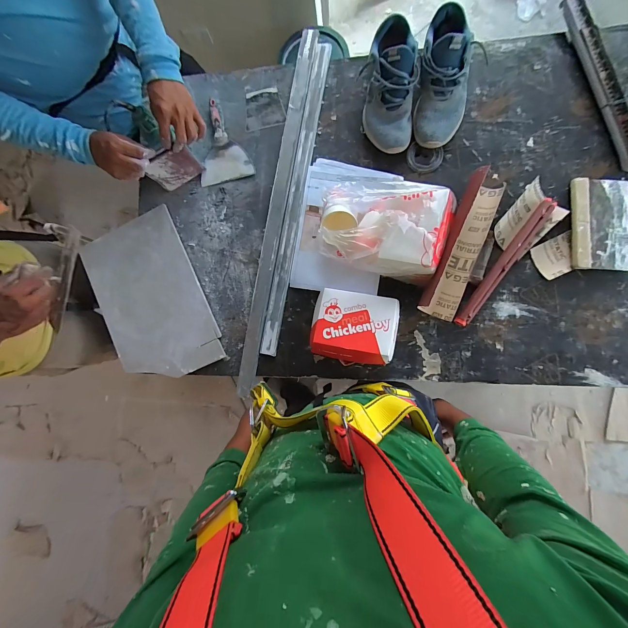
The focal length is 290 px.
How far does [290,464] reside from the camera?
347 mm

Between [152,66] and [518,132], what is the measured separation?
2.530 ft

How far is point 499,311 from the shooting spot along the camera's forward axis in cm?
63.5

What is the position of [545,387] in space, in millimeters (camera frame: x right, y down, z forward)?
(1038, 332, 1298)

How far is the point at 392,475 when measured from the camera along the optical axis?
0.248 metres

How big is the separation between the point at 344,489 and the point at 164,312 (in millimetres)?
620

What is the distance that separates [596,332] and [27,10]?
121.6 centimetres

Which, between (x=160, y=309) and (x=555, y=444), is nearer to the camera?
(x=160, y=309)

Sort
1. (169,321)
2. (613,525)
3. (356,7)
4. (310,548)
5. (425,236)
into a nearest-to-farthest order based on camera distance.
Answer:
(310,548)
(425,236)
(169,321)
(613,525)
(356,7)

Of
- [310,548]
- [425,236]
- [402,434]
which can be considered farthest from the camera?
[425,236]

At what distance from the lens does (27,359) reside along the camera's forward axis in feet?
2.223

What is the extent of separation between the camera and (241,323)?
0.713 meters

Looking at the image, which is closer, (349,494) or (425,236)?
(349,494)

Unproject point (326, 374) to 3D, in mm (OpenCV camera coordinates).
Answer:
(29, 141, 678)

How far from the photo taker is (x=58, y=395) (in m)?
1.656

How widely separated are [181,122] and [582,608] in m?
0.806

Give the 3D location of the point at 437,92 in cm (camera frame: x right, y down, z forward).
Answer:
(25.9, -46.4, 60.7)

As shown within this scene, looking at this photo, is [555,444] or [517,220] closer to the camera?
[517,220]

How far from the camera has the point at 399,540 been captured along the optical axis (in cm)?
21.1

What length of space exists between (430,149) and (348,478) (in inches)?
27.02

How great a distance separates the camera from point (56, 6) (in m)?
0.516

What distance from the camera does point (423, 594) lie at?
0.180 metres

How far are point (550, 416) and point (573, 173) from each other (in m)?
1.128
